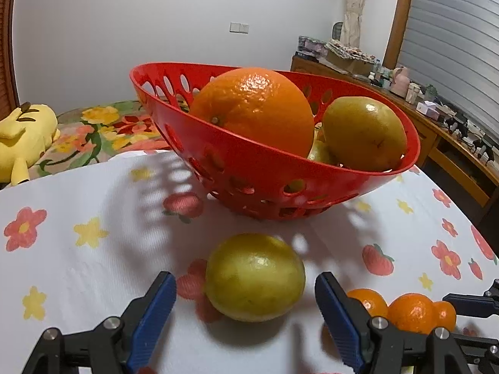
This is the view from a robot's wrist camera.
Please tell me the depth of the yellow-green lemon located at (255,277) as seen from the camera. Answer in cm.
10.6 cm
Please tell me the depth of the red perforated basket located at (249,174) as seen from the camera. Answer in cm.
11.5 cm
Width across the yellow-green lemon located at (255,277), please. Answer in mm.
53 mm
